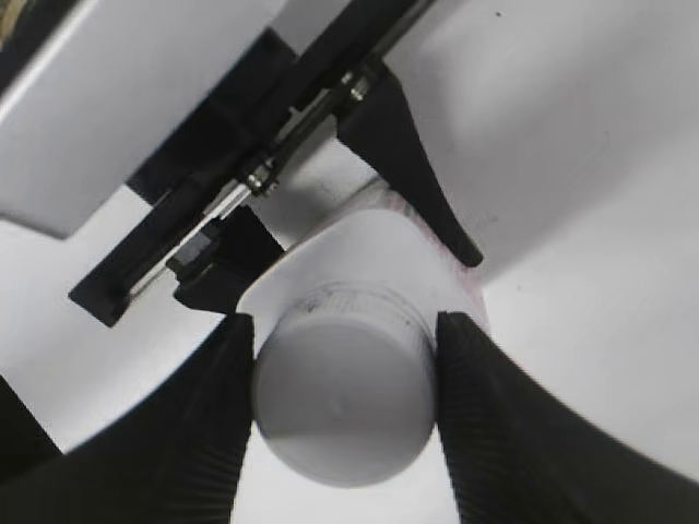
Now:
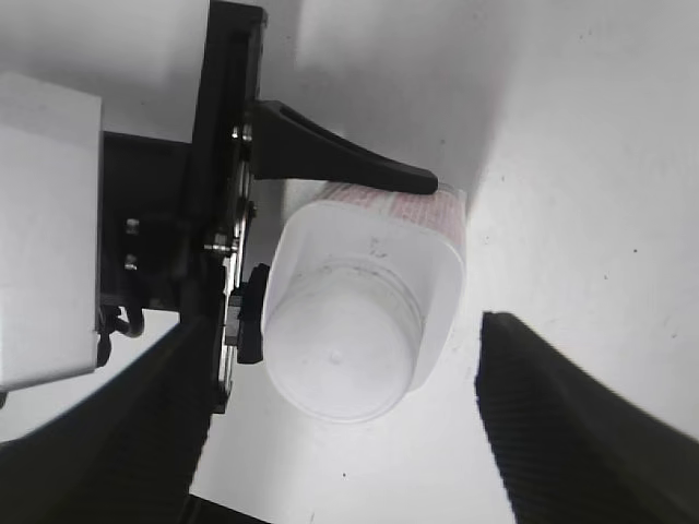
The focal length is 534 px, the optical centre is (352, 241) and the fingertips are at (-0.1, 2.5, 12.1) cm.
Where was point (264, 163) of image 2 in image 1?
[357, 132]
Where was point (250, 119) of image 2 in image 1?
[370, 78]
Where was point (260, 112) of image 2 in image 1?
[385, 81]
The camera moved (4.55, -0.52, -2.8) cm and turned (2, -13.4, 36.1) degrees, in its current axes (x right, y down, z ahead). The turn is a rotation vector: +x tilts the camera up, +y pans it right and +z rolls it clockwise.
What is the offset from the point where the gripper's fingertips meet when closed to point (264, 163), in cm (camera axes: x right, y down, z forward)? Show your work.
Same point in image 1: (357, 132)
Lens distortion: small
Without the rotation = (357, 132) rotated by (-2, 13.4, -36.1) degrees = (415, 128)
Shift in x = 415 − 264 = 151 px
Pixels from centre = 415 − 352 = 63 px
Depth = (focal length × move right − pixels from centre × move ahead) ÷ shift = (534 × 4.55 − 63 × (-2.8)) ÷ 151 = (2429.7 − (-176.4)) ÷ 151 = 2606.1 ÷ 151 = 17.3 cm
Right of the camera = (x − centre x) × depth ÷ focal length = (264 − 352) × 17.3 ÷ 534 = -2.9 cm
Down from the camera = (y − centre y) × depth ÷ focal length = (163 − 241) × 17.3 ÷ 534 = -2.5 cm
From the fingertips = (right, down, depth) − fingertips = (-2.9, -2.5, 17.3) − (-0.1, 2.5, 12.1) = (-2.8, -5.0, 5.2) cm
Between the fingers? no
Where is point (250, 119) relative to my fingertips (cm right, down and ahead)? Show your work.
Same point in image 1: (370, 78)
Lens distortion: small
Without the rotation = (370, 78) rotated by (-2, 13.4, -36.1) degrees = (393, 78)
Shift in x = 393 − 250 = 143 px
Pixels from centre = 393 − 352 = 41 px
Depth = (focal length × move right − pixels from centre × move ahead) ÷ shift = (534 × 4.55 − 41 × (-2.8)) ÷ 143 = (2429.7 − (-114.8)) ÷ 143 = 2544.5 ÷ 143 = 17.8 cm
Right of the camera = (x − centre x) × depth ÷ focal length = (250 − 352) × 17.8 ÷ 534 = -3.4 cm
Down from the camera = (y − centre y) × depth ÷ focal length = (119 − 241) × 17.8 ÷ 534 = -4.1 cm
From the fingertips = (right, down, depth) − fingertips = (-3.4, -4.1, 17.8) − (-0.1, 2.5, 12.1) = (-3.3, -6.6, 5.7) cm
Between the fingers? no
